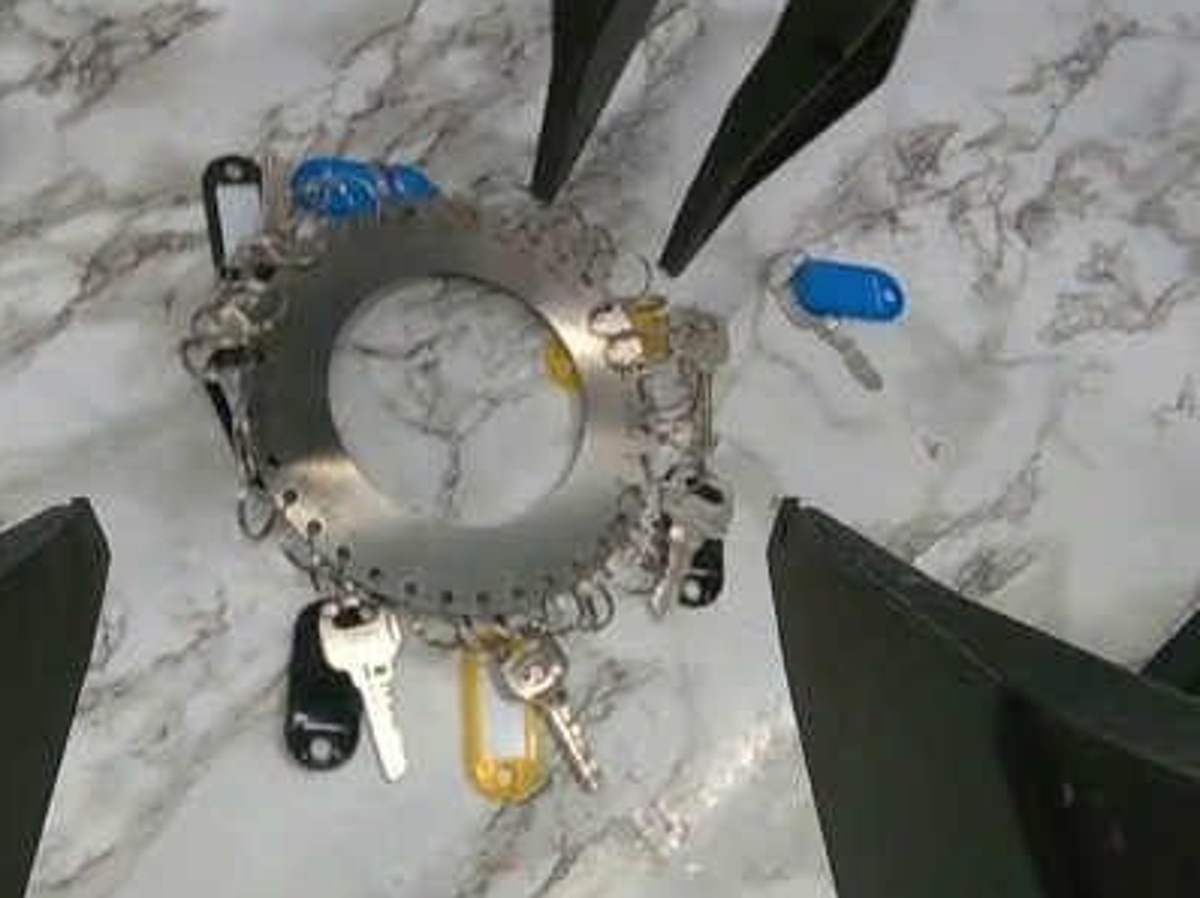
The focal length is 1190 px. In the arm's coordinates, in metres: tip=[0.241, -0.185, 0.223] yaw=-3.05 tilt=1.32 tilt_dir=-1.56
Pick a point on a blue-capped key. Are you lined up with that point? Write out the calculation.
Blue-capped key: pixel (833, 290)
Spot straight below the gripper: (252, 756)
Error right in the image ≈ 0.201 m
Error up in the image ≈ 0.172 m
Image right, in the arm's axes = (cos(yaw), sin(yaw)) = (cos(-3.05), sin(-3.05)) = (-0.996, -0.091)
Image up, in the arm's axes = (-sin(yaw), cos(yaw)) = (0.091, -0.996)
Move = error right × image right + error up × image up = 0.201 × (-0.996, -0.091) + 0.172 × (0.091, -0.996) = (-0.185, -0.190) m
Target = tip + move = (0.241, -0.185) + (-0.185, -0.190) = (0.056, -0.375) m
Distance to move = √((-0.185)² + (-0.190)²) = 0.265 m
Lined up (within 0.02 m)? 0.265 ≥ 0.02, so no
